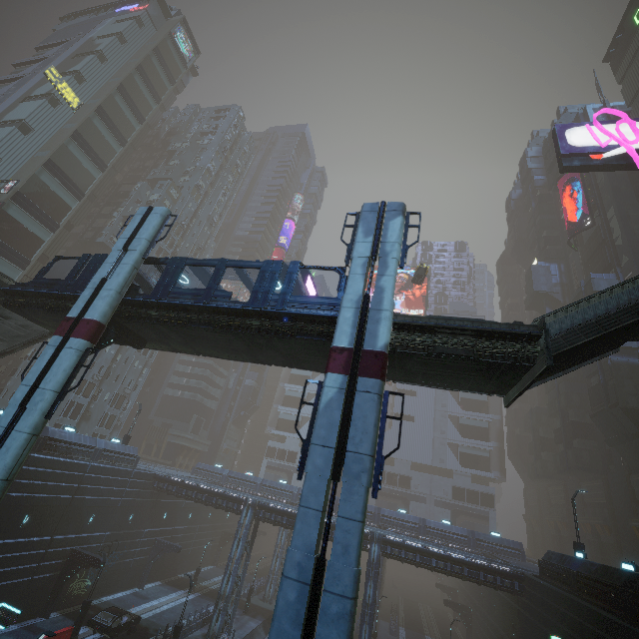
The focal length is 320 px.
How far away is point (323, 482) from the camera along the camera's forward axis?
32.9 feet

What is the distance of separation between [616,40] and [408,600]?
101310mm

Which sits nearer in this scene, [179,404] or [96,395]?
[96,395]

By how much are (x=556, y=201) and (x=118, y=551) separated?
301ft

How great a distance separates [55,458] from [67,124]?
1700 inches

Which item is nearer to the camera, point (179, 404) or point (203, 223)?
point (203, 223)

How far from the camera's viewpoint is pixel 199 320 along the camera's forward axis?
1639 centimetres

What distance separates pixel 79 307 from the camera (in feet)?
54.0

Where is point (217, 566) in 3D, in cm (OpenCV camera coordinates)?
(-1683, 4063, 5253)

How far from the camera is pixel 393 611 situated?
48.4 m

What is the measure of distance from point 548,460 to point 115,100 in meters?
89.3

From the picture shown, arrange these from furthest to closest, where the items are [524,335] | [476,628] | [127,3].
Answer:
[127,3], [476,628], [524,335]

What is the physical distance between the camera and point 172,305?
16.5 meters

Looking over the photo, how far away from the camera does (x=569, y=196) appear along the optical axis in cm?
5906

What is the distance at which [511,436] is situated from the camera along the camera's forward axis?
70.9m

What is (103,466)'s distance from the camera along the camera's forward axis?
31766mm

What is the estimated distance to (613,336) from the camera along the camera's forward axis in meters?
13.2

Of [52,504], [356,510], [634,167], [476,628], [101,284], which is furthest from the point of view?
[476,628]

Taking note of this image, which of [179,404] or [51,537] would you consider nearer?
[51,537]

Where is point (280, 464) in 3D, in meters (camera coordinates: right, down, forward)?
(-9.21, 33.93, 74.62)

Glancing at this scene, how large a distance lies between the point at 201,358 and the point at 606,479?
73.8 m

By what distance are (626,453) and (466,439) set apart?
33.9m

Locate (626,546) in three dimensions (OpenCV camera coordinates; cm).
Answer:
(3595, 2659, 3741)
